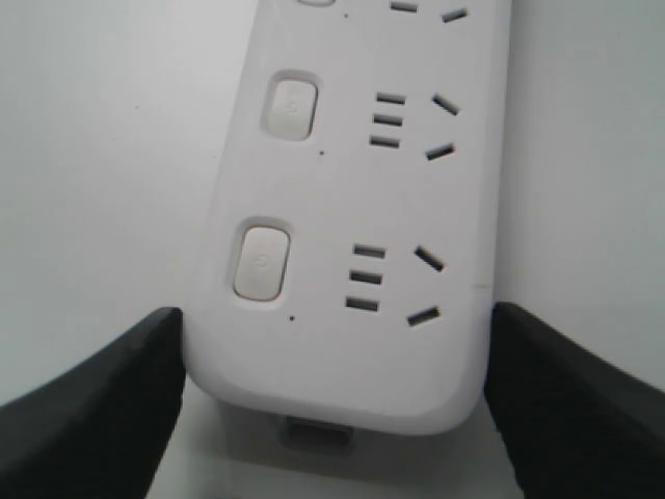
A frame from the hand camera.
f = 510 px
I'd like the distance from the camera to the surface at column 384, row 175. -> 12.6 cm.
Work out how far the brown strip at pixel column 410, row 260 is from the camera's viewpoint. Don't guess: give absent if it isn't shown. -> absent
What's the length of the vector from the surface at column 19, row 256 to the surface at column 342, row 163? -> 10.1 cm.
